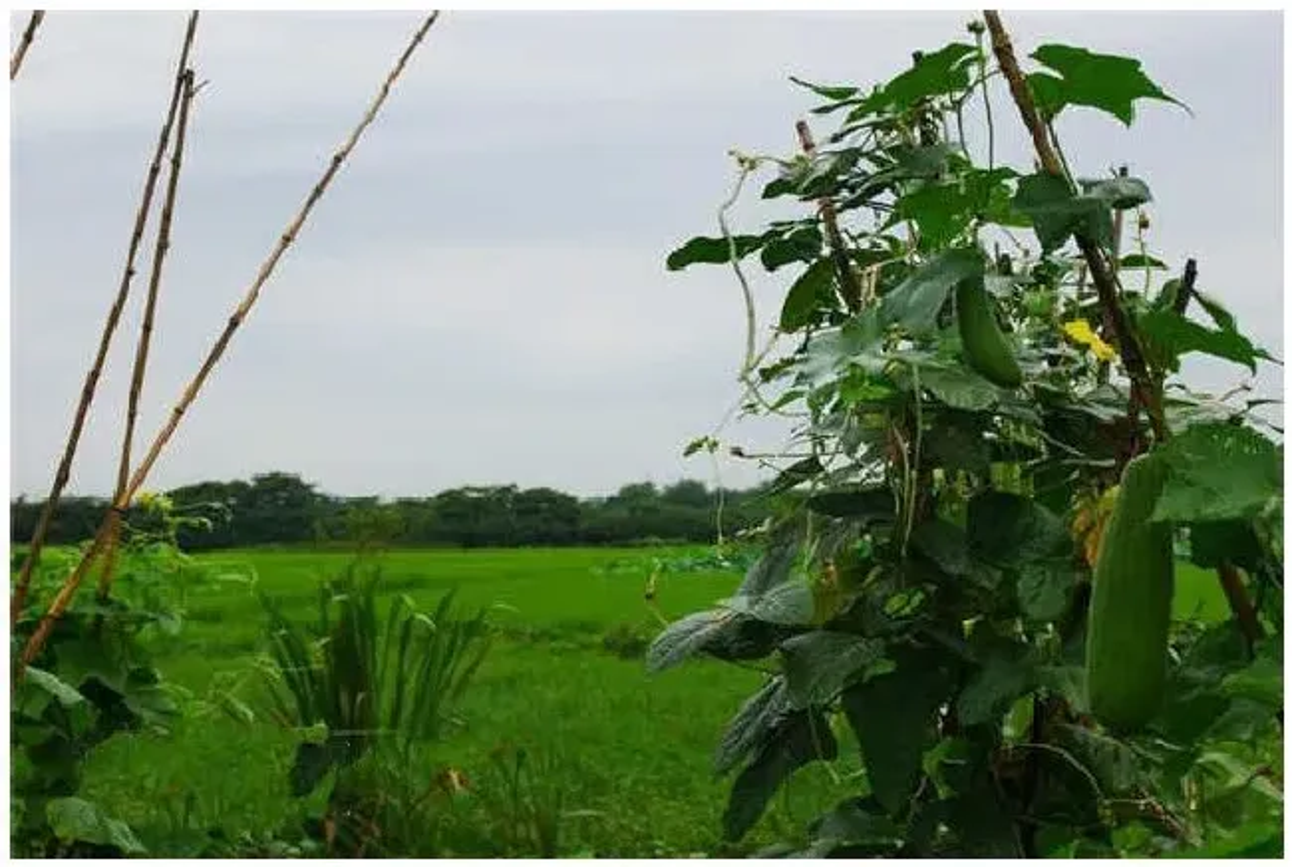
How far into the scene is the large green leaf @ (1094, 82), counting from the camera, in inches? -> 130.2 in, roughly.
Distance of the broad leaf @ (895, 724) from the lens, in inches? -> It's 143.8 in away.
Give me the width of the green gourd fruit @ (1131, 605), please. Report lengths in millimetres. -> Around 95 mm, I'd say.
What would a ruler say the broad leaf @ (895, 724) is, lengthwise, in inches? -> I'd say 8.3 in.
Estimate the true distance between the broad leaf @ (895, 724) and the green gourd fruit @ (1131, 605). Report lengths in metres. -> Close to 0.648 m.
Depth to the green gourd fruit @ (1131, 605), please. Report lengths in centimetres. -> 308.2 cm or so.
